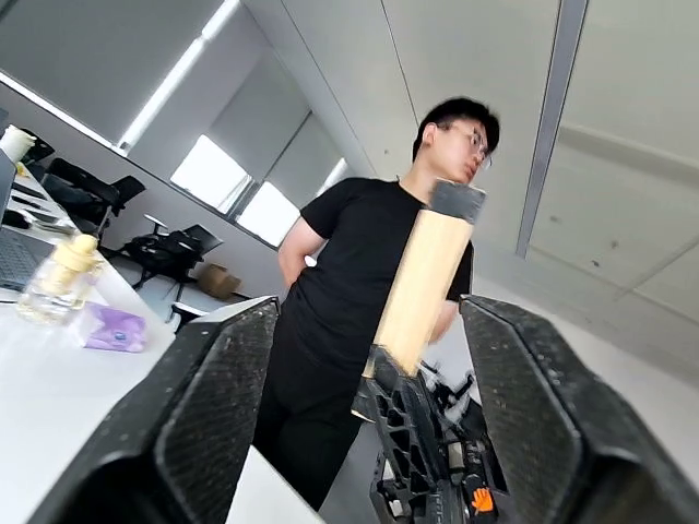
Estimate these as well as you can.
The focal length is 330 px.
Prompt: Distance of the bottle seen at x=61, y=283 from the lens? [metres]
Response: The depth is 0.630 metres.

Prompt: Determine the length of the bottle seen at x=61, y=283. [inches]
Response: close to 7.2 inches

